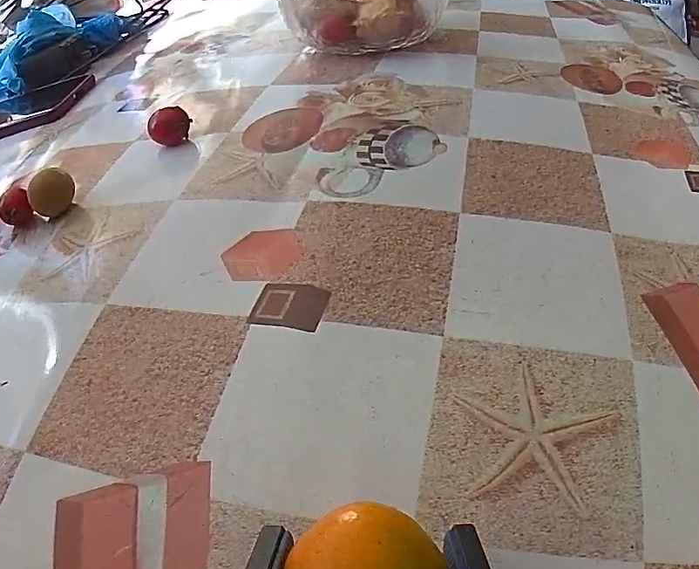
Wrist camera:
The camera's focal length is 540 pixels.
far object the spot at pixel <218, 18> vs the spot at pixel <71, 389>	the spot at pixel <218, 18>
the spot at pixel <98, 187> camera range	26.5 cm
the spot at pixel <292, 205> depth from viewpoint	22.5 cm
